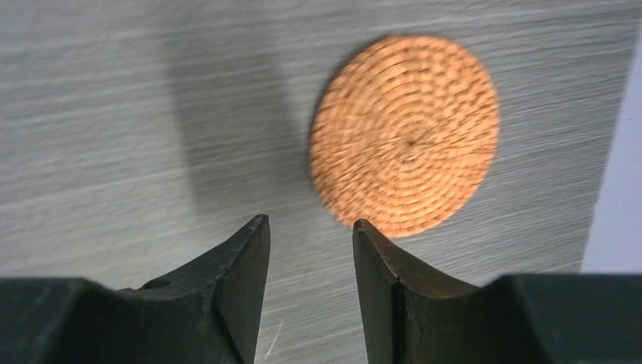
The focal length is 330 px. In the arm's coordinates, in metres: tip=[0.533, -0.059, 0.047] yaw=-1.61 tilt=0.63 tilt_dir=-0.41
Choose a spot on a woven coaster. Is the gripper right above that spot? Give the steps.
Woven coaster: at (406, 127)
Going straight down, the gripper lands at: (298, 206)
Offset right in the image ~ 0.054 m
Offset up in the image ~ 0.041 m
Image right, in the arm's axes = (cos(yaw), sin(yaw)) = (cos(-1.61), sin(-1.61)) = (-0.039, -0.999)
Image up, in the arm's axes = (-sin(yaw), cos(yaw)) = (0.999, -0.039)
Move = offset right * image right + offset up * image up = 0.054 * (-0.039, -0.999) + 0.041 * (0.999, -0.039) = (0.039, -0.056) m
Target = tip + move = (0.533, -0.059) + (0.039, -0.056) = (0.572, -0.115) m
Distance to move = sqrt(0.039**2 + (-0.056)**2) = 0.068 m
Lined up (within 0.02 m)? 0.068 >= 0.02, so no
